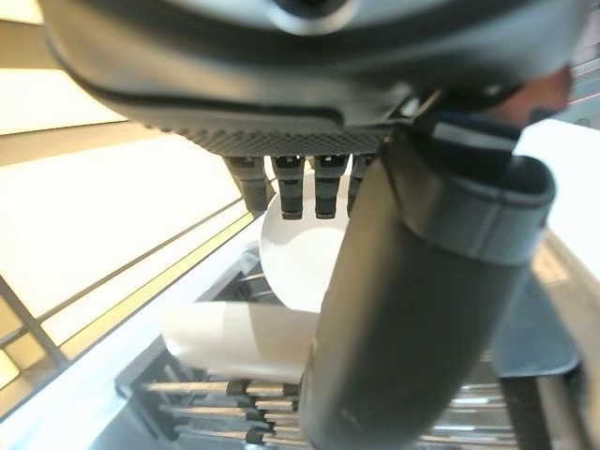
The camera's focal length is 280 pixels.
Measured in 3D, the distance from the spot at (358, 296) to the spot at (414, 394) is 28 mm.
Looking at the spot at (418, 157) and the spot at (364, 420), the one further back is the spot at (364, 420).
The range from the camera to the spot at (386, 407) is 71 mm.
The spot at (418, 157) lies at a distance from the spot at (386, 407) of about 60 mm.
Along the camera's viewing axis, the spot at (479, 361) is 62 mm out.
